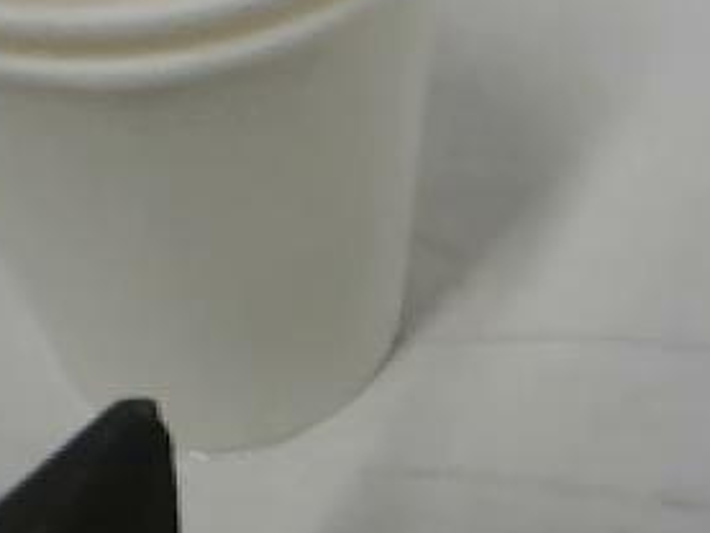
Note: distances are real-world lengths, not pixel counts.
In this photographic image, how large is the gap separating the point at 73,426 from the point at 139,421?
83 millimetres

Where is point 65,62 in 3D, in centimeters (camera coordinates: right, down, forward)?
(-2.7, -1.9, 12.1)

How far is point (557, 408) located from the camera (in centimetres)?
19.3

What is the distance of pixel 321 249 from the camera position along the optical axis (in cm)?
15.5

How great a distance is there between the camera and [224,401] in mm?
177

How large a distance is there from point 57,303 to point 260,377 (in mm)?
28

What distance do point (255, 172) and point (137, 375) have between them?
0.158 ft

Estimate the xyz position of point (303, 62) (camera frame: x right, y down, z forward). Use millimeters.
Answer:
(-5, -21, 127)

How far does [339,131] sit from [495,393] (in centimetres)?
6.9

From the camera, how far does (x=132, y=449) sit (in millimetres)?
113

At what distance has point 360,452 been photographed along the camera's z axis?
190mm

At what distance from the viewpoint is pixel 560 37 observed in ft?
0.80

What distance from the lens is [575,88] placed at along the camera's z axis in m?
0.24

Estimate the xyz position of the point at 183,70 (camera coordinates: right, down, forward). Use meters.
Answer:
(-0.016, -0.019, 0.121)

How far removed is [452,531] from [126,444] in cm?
8.0

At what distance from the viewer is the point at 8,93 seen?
125 millimetres

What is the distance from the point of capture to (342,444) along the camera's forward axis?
191 mm

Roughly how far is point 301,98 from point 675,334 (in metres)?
0.09
